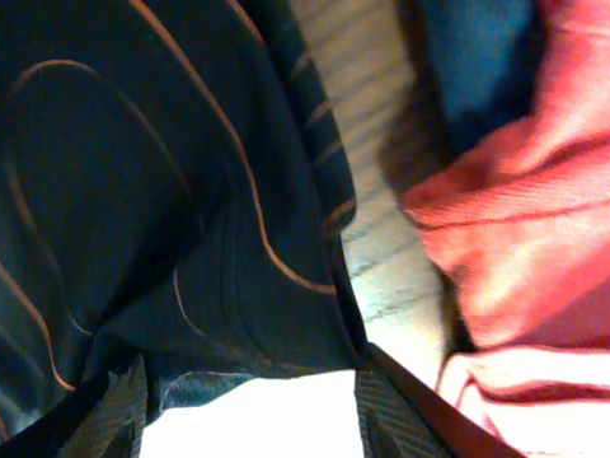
> What 3D move, in the hand's own frame, puts the fingertips on the red cloth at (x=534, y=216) (mm)?
right 48 / up 44 / back 9
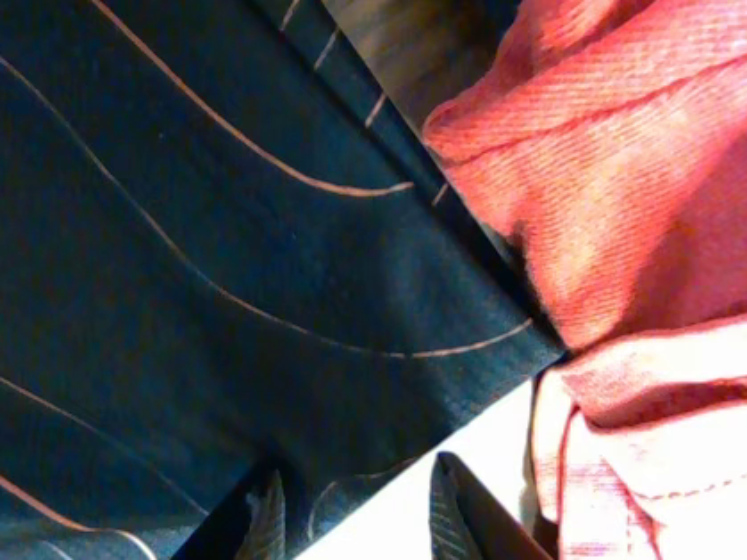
> What 3D move, in the hand's own frame, puts the fingertips on the red cloth at (x=683, y=140) (mm)?
right 34 / up 61 / back 12
